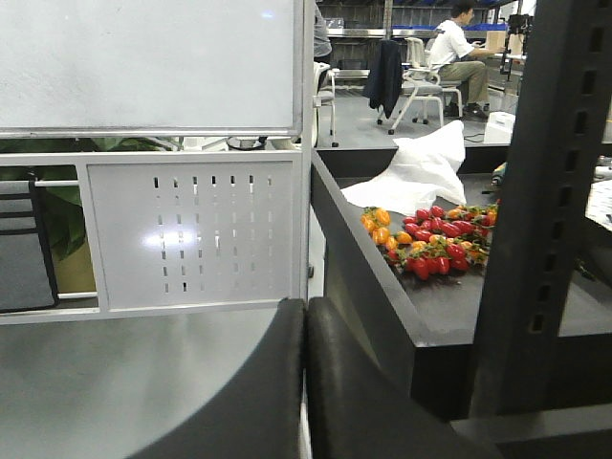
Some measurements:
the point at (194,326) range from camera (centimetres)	173.9
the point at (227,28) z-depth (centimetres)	90.1
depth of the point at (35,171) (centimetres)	102.5
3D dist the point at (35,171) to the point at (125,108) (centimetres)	27.2
